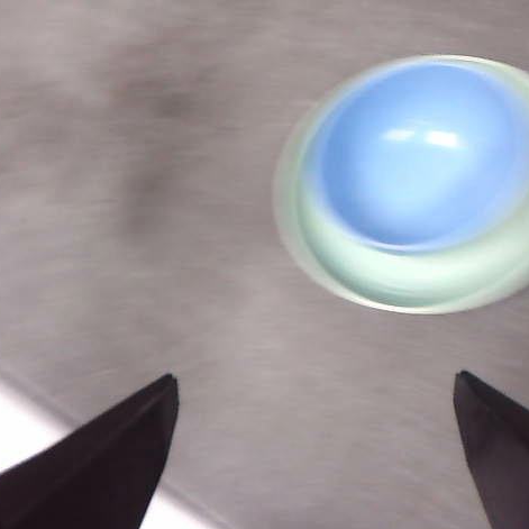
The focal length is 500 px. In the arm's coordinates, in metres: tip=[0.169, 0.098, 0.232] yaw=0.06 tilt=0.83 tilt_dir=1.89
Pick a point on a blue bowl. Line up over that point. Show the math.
Blue bowl: at (422, 156)
Spot straight below the gripper: (410, 456)
Gap right in the image ≈ 0.026 m
Gap up in the image ≈ 0.209 m
Image right, in the arm's axes = (cos(yaw), sin(yaw)) = (cos(0.06), sin(0.06)) = (0.998, 0.060)
Image up, in the arm's axes = (-sin(yaw), cos(yaw)) = (-0.060, 0.998)
Move = gap right × image right + gap up × image up = 0.026 × (0.998, 0.060) + 0.209 × (-0.060, 0.998) = (0.013, 0.210) m
Goal = tip + move = (0.169, 0.098) + (0.013, 0.210) = (0.182, 0.308) m
Distance to move = √(0.013² + 0.210²) = 0.210 m
Lined up before moving (within 0.02 m)? 0.210 ≥ 0.02, so no
